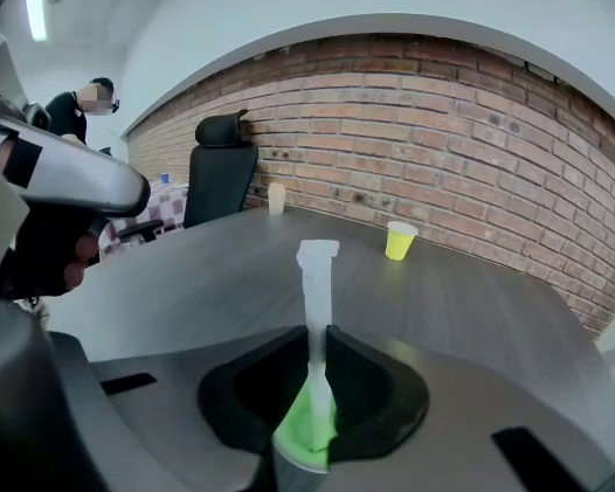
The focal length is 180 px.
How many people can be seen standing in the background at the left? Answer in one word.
One
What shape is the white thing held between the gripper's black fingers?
It is a long, narrow strip standing upright.
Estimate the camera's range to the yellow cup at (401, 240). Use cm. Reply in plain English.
Around 35.3 centimeters.
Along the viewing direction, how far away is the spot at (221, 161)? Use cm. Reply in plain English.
Its depth is about 67.4 centimeters.
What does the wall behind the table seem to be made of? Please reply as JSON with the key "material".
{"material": "brick"}
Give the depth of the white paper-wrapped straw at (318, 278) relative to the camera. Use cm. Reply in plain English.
10.3 centimeters, roughly.
